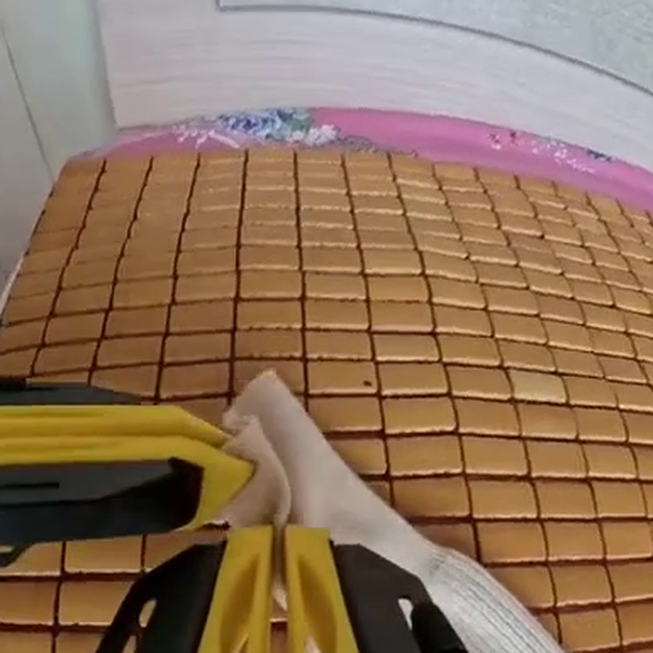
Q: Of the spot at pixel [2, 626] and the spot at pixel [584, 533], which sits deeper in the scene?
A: The spot at pixel [584, 533].
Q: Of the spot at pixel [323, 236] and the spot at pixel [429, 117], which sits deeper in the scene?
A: The spot at pixel [429, 117].
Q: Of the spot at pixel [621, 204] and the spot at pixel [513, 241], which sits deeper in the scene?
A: The spot at pixel [621, 204].
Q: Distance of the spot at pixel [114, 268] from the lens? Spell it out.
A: Thirty-three centimetres.
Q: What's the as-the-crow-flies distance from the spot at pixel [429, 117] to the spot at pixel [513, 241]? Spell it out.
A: Twenty centimetres.
